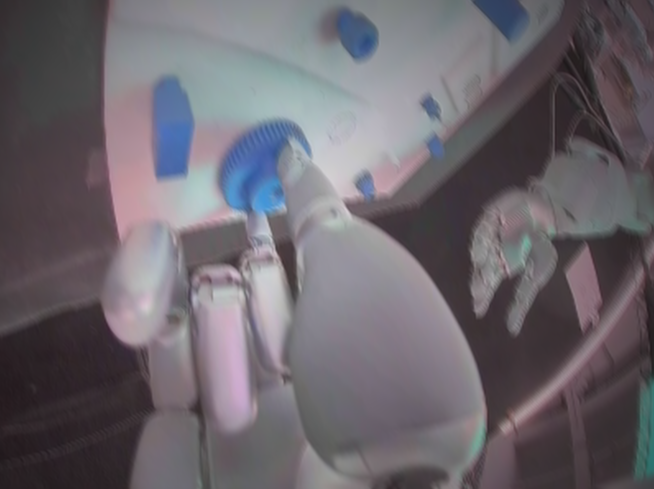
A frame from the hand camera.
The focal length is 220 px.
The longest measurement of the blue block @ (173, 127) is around 3.1 cm.
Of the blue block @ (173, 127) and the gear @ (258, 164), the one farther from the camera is the gear.
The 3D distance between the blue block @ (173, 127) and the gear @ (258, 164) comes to 6.4 cm.
